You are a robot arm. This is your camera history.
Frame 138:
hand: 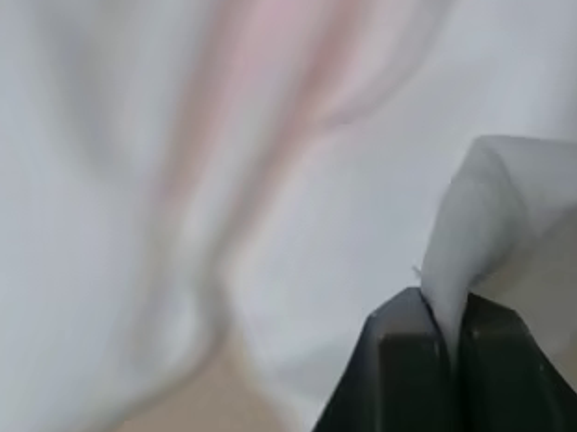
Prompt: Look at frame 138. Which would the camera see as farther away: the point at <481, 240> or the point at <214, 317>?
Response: The point at <214, 317>.

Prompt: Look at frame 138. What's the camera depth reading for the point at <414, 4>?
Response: Roughly 19.6 centimetres.

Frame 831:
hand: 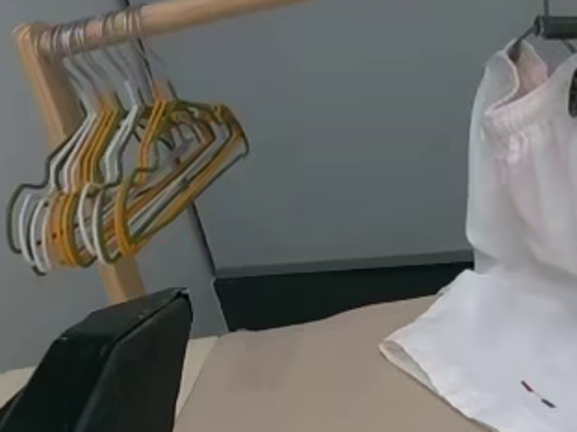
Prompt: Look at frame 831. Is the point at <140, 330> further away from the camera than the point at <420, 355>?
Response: No.

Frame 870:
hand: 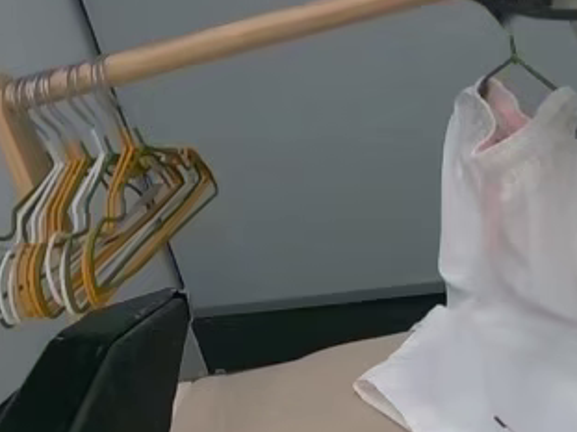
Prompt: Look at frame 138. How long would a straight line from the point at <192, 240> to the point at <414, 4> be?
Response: Roughly 9.9 centimetres.

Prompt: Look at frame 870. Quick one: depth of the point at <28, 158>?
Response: Roughly 71.7 centimetres.

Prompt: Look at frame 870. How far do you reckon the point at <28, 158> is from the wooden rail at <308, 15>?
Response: Roughly 29.6 centimetres.

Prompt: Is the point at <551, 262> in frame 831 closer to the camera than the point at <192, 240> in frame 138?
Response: No.

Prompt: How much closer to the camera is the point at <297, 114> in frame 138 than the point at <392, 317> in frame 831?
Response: 45.5 centimetres.

